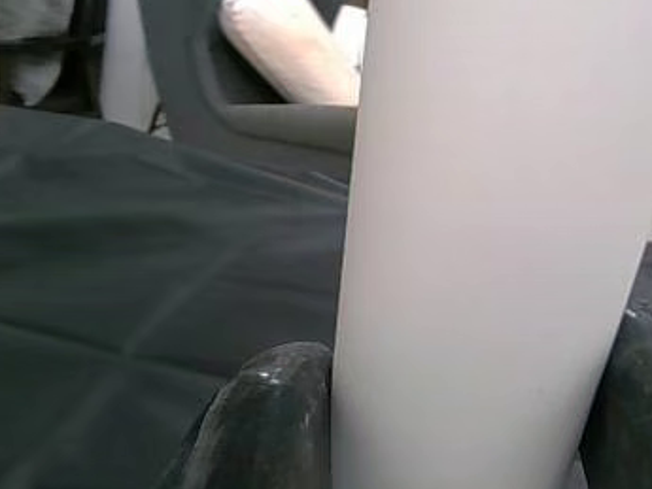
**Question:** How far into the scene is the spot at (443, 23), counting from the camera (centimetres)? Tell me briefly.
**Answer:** From where the picture was taken, the spot at (443, 23) is about 6.8 centimetres away.

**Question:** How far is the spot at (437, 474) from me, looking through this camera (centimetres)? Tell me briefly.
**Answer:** The spot at (437, 474) appears at a camera distance of 8.0 centimetres.

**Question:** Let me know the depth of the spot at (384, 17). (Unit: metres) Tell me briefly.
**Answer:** The spot at (384, 17) appears at a camera distance of 0.073 metres.

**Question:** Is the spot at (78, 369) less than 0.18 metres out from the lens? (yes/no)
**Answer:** no

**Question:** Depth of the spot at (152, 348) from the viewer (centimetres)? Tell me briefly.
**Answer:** The spot at (152, 348) is at a depth of 37.3 centimetres.

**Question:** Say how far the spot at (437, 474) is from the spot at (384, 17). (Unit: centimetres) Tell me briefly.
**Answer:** The distance from the spot at (437, 474) to the spot at (384, 17) is 4.7 centimetres.

